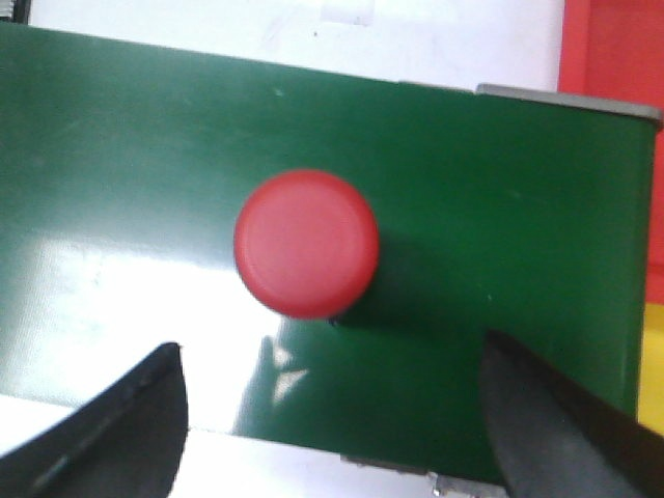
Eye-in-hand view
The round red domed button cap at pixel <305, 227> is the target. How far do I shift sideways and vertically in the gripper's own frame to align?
8 mm to the left, 31 mm up.

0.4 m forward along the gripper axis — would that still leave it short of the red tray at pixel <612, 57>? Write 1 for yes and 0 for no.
0

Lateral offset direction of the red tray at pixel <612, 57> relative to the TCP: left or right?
Right.

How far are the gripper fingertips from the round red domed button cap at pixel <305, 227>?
Approximately 35 mm.

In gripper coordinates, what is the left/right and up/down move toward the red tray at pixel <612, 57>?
154 mm to the right, 64 mm up.

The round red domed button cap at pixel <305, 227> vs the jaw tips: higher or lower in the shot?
Higher.

